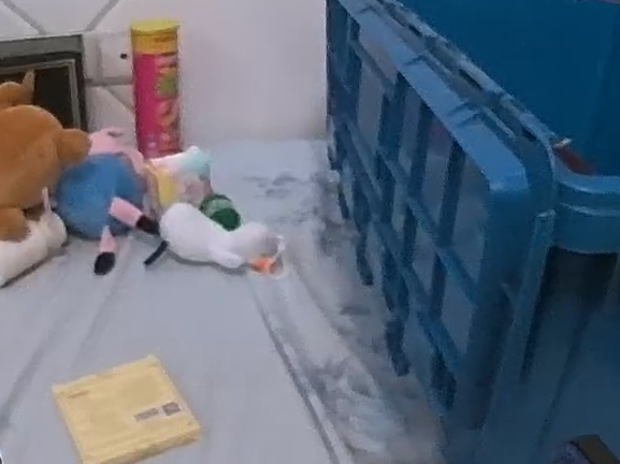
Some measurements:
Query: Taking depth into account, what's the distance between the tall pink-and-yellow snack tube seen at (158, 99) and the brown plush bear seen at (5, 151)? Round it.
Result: Looks like 29 centimeters.
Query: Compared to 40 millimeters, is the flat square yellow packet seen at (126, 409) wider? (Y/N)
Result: Y
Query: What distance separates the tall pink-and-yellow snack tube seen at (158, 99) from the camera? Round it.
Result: Its depth is about 89 centimeters.
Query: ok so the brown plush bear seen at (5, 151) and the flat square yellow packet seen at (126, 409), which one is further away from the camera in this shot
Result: It would be the brown plush bear.
